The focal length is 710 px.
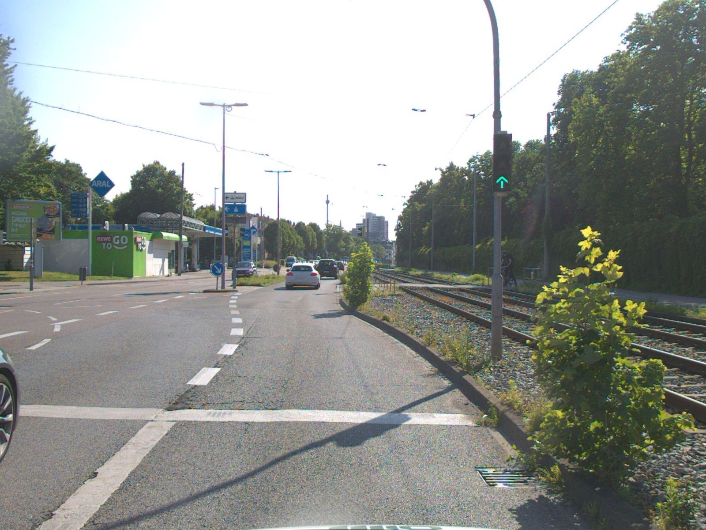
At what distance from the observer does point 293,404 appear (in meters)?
7.76

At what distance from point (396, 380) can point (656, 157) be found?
3140 centimetres

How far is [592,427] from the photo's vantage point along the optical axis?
4.95m

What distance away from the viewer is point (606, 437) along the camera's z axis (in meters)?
4.86

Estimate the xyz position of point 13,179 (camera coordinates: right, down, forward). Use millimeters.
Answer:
(-24892, -5974, 52049)

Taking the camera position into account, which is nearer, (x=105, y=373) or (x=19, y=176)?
(x=105, y=373)

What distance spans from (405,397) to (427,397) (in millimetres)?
277

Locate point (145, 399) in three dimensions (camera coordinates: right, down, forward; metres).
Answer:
(-2.32, 1.43, 7.96)

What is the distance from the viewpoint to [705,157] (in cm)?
3490

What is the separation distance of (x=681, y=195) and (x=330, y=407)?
36.8 metres

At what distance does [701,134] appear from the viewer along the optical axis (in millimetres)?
34973

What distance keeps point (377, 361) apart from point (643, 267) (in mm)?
25559

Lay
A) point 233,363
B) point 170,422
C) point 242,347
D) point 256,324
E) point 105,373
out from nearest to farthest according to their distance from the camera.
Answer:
point 170,422 < point 105,373 < point 233,363 < point 242,347 < point 256,324

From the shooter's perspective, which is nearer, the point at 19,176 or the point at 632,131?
the point at 632,131

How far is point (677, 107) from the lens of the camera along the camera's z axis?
3688cm

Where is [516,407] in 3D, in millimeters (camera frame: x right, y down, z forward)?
(1650, 1366, 7187)

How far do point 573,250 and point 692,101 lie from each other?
397 inches

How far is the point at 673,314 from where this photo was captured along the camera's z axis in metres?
19.2

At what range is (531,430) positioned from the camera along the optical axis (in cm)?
614

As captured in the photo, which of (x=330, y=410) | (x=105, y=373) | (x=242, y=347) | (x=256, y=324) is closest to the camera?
(x=330, y=410)

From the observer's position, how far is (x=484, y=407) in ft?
25.8

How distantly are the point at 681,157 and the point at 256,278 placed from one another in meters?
26.6

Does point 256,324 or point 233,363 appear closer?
point 233,363
